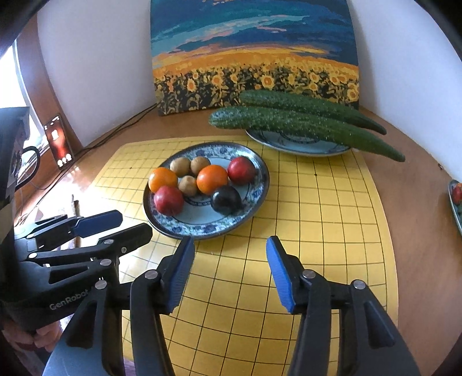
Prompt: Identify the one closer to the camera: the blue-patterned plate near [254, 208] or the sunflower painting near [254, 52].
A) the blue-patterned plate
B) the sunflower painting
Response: A) the blue-patterned plate

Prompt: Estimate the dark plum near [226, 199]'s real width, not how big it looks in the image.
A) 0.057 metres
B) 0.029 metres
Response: B) 0.029 metres

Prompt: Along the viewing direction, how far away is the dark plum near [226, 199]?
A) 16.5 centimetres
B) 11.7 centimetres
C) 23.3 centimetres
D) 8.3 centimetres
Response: A) 16.5 centimetres

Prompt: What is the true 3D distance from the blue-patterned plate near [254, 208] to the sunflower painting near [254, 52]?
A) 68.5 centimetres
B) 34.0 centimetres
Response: B) 34.0 centimetres

